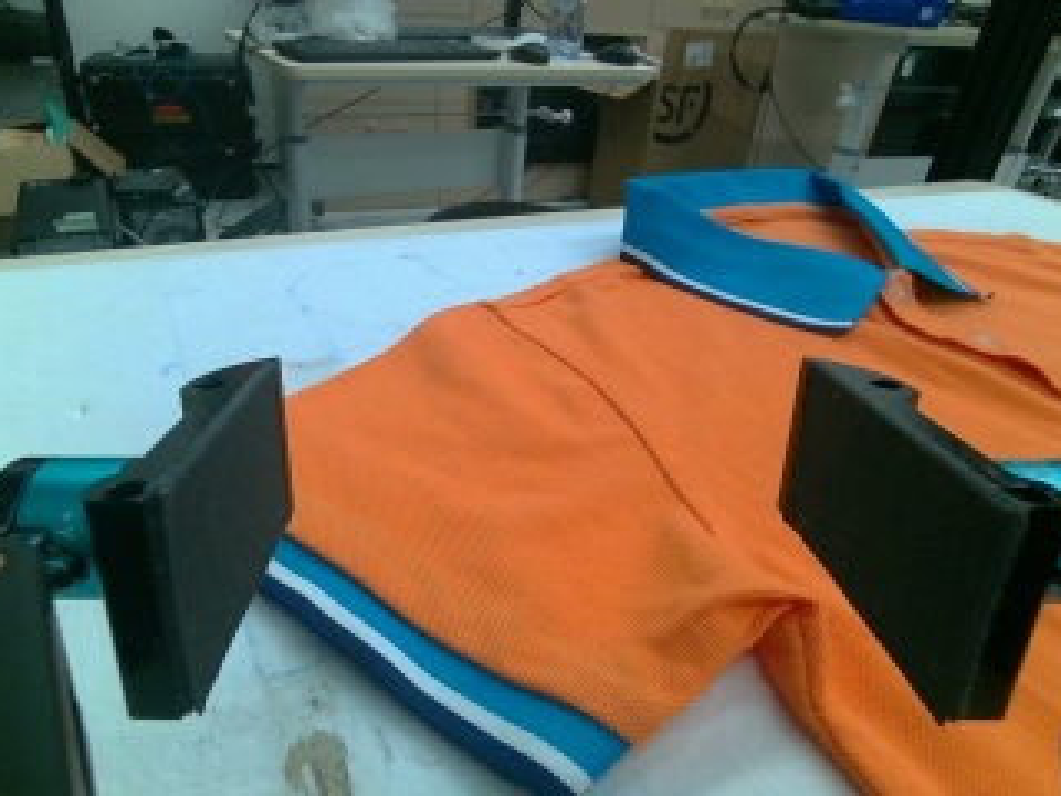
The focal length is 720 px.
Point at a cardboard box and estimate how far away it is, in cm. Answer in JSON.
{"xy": [681, 127], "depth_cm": 247.0}
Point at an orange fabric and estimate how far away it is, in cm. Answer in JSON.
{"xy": [538, 456], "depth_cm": 22.1}
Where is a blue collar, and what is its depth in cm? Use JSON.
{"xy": [794, 283], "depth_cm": 33.1}
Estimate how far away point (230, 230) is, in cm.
210.1
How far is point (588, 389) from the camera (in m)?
0.255
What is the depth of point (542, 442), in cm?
22.7
